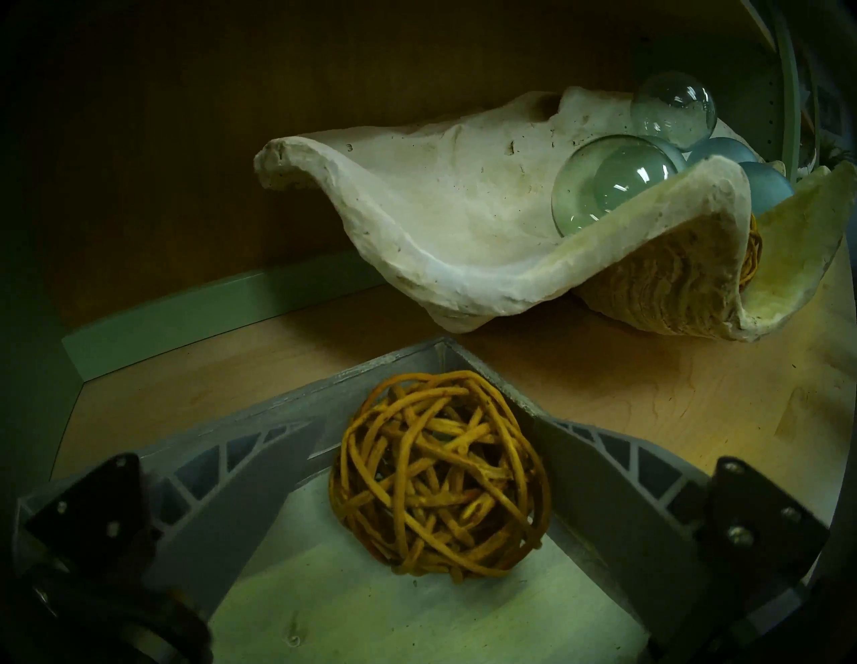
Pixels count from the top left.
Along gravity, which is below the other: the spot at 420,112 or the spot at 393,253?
It's the spot at 393,253.
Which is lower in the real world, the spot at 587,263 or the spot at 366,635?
The spot at 366,635 is lower.
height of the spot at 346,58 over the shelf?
It's 24.3 cm up.
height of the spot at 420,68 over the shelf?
Its height is 23.1 cm.
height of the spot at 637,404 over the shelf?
Its height is 0.0 cm.
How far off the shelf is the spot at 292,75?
Its height is 23.0 cm.
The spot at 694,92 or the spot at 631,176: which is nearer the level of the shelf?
It's the spot at 631,176.
